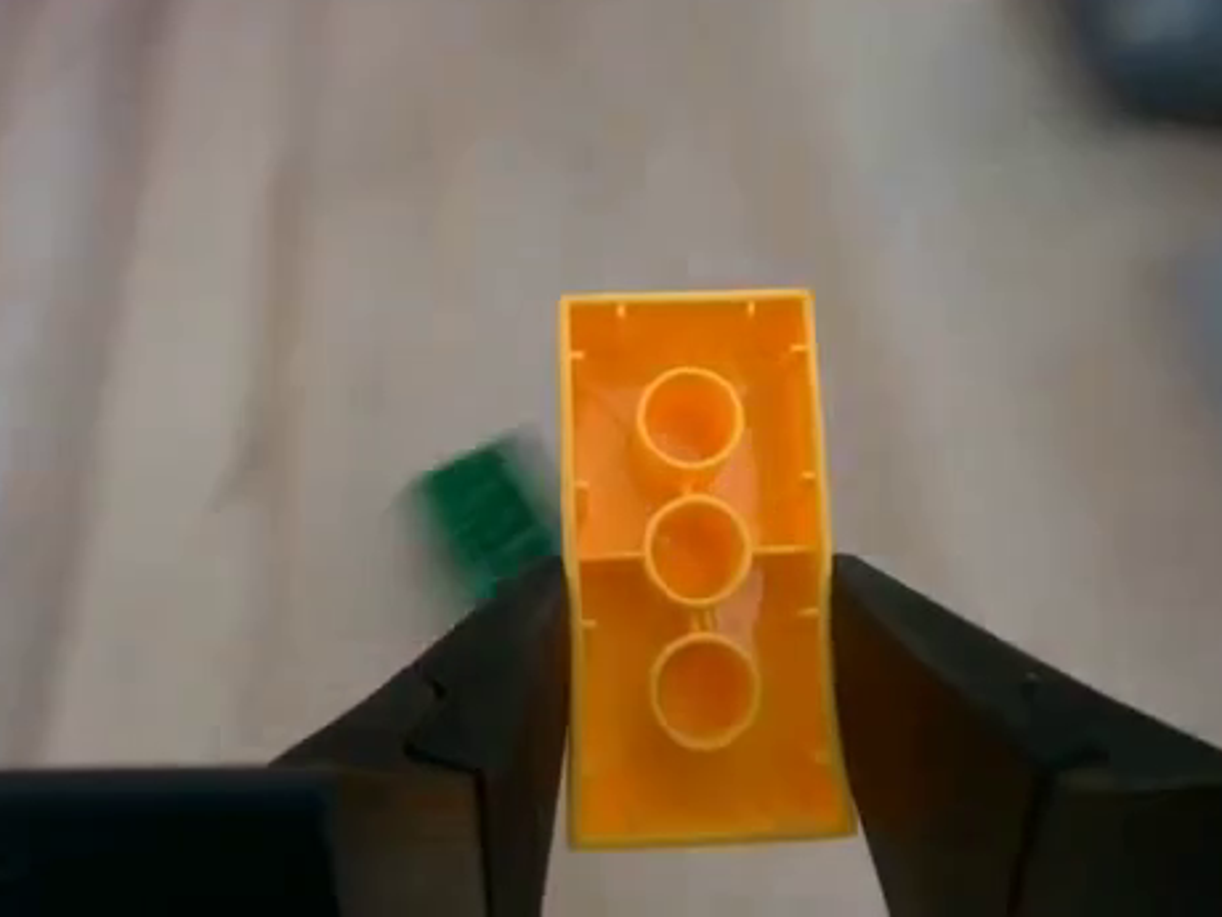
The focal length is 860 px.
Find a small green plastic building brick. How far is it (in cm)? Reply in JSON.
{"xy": [487, 509], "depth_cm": 21.3}
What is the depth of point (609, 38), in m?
0.318
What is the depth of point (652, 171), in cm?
29.4
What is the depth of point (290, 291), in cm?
25.3
